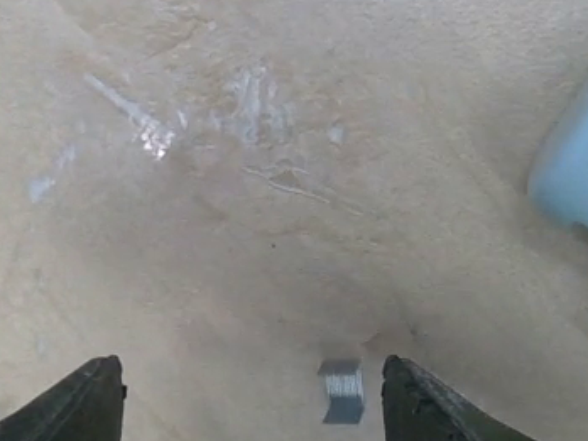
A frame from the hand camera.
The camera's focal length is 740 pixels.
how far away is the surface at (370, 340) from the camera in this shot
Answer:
16.7 centimetres.
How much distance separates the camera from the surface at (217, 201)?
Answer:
16.8 centimetres.
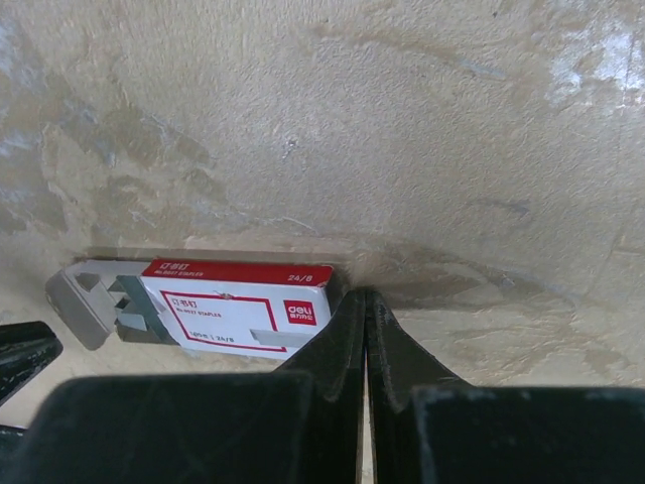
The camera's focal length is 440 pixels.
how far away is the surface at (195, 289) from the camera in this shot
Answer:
15.5 centimetres.
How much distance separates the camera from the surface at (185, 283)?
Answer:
15.5 centimetres.
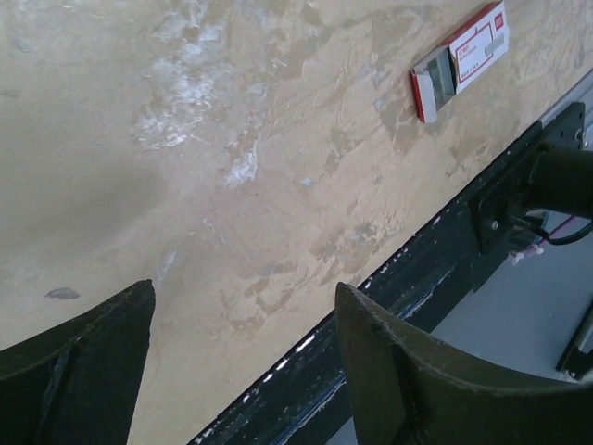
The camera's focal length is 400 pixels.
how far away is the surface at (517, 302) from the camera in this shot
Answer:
51.8 centimetres.
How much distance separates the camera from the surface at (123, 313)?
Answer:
11.1 centimetres.
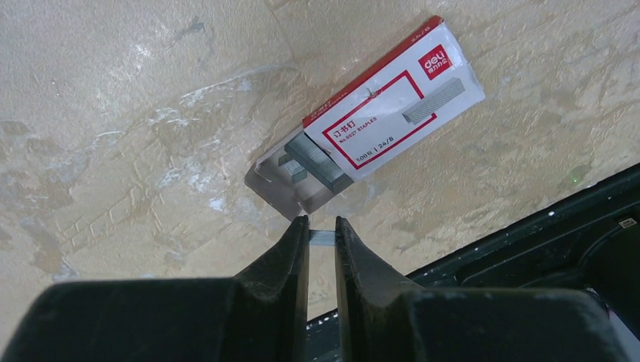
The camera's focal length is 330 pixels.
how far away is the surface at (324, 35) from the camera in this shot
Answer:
12.9 centimetres.
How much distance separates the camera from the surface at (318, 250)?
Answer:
20.2 centimetres.
